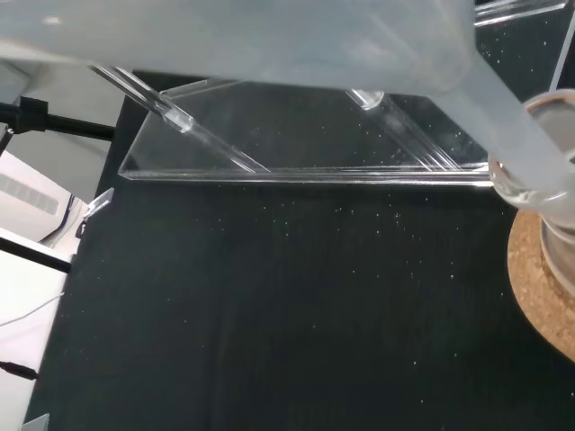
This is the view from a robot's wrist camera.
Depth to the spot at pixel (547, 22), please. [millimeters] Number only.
243
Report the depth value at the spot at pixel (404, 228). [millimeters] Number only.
251
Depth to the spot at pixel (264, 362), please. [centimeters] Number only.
27.7
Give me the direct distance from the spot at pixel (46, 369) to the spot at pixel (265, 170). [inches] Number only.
10.3
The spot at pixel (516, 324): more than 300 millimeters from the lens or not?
No
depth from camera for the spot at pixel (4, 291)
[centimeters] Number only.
219.1
